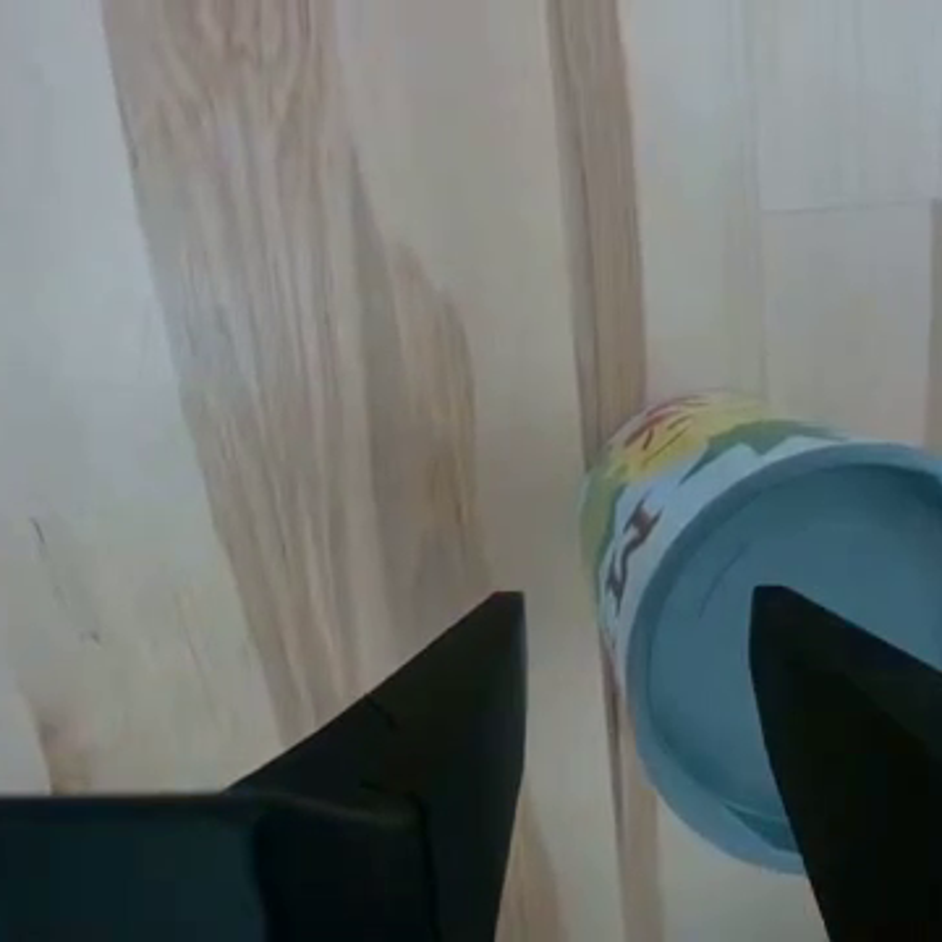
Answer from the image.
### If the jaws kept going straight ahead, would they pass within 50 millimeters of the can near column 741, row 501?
yes

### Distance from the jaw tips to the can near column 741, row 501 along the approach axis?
13 millimeters

